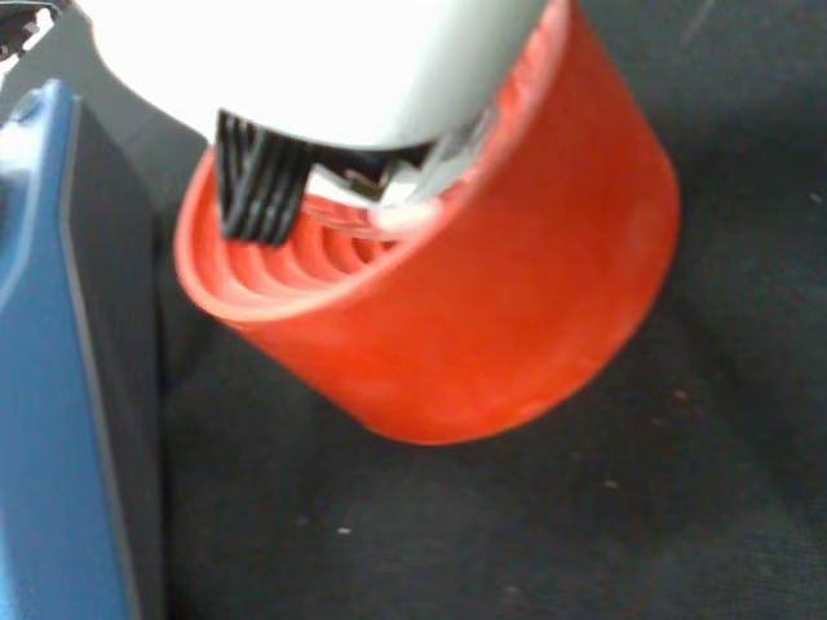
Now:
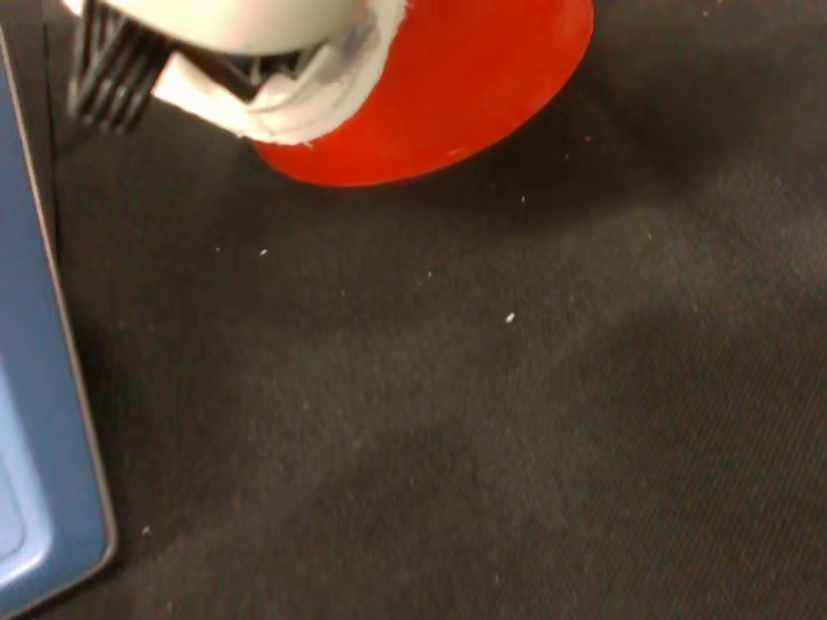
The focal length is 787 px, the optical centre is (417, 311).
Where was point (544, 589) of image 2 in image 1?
out of view
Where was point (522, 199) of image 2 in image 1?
[610, 484]
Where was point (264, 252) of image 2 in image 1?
[347, 531]
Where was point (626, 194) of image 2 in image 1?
[731, 492]
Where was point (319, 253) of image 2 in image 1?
[398, 539]
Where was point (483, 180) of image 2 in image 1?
[564, 449]
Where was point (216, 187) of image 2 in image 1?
[300, 433]
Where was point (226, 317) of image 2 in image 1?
[313, 619]
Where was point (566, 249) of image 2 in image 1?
[663, 574]
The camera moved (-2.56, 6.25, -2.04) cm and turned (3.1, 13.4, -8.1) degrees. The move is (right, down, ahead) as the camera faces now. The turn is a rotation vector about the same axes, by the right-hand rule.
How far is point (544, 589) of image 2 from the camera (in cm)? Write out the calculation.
Match in image 1: out of view, so can't triangulate
Depth: about 11.0 cm
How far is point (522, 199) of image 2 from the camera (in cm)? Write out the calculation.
Match in image 1: (610, 484)
Lens distortion: small
Corrected for the turn = (610, 484) rotated by (-3.1, -13.4, 8.1) degrees = (395, 537)
Disparity in y = 537 - 199 = 338 px
Pixels from centre = 537 - 311 = 226 px
Depth = (focal length * move down - pixels from centre * move ahead) / disparity = (787 * 6.25 - 226 * (-2.04)) / 338 = (4918.75 - (-461.04)) / 338 = 5379.79 / 338 = 15.9 cm
